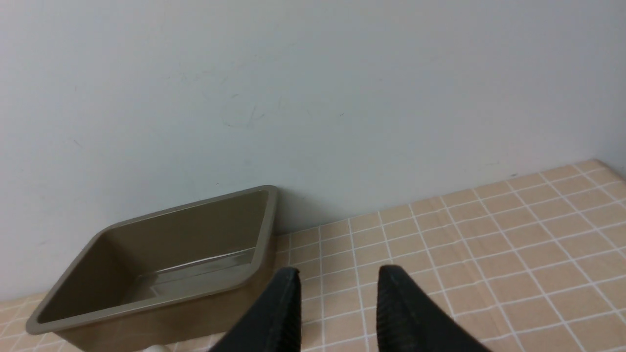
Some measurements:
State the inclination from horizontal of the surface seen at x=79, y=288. 78°
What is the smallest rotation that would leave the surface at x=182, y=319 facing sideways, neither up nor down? 15°
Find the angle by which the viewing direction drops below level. 25°
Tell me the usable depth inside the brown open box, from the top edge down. 0.090 metres
